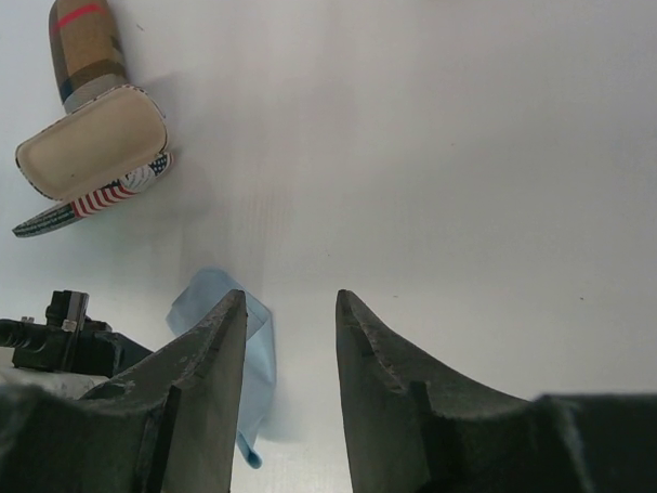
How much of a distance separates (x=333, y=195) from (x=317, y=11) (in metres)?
0.141

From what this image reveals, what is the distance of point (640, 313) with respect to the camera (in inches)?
9.01

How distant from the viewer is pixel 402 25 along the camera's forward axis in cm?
30.6

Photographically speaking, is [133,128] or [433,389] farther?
[133,128]

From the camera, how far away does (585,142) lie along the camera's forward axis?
0.251 meters

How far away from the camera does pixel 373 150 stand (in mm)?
299

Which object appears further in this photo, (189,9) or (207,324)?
(189,9)

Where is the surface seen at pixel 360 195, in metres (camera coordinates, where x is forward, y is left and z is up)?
(0.297, -0.020, 0.032)

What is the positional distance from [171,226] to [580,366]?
0.285 m

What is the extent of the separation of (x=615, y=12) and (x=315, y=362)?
0.840ft

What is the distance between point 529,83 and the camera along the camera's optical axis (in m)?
0.267

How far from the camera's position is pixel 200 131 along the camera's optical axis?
362 millimetres

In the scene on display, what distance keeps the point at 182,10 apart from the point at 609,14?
322mm

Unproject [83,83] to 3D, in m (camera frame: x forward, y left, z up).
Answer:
(0.381, 0.210, 0.139)

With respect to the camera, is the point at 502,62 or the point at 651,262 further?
the point at 502,62

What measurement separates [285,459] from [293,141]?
20.9 centimetres

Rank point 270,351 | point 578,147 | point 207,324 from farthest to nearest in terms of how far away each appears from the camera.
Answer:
point 270,351 → point 578,147 → point 207,324

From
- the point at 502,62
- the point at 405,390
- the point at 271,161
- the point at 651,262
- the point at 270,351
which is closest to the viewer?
the point at 405,390

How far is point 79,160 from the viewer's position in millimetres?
394

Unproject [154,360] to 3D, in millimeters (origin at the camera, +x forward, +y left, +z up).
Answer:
(88, 34, -22)

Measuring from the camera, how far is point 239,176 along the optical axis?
0.339 meters

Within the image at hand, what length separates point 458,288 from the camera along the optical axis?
0.264m

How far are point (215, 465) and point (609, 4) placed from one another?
0.973ft
